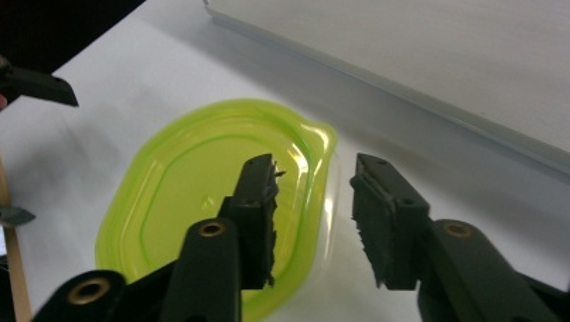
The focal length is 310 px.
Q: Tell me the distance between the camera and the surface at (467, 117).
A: 16.1 centimeters
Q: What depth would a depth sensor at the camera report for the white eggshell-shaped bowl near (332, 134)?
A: I don't see a white eggshell-shaped bowl.
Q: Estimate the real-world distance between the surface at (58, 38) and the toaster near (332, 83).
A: I can't find the toaster in this picture.
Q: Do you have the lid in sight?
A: yes
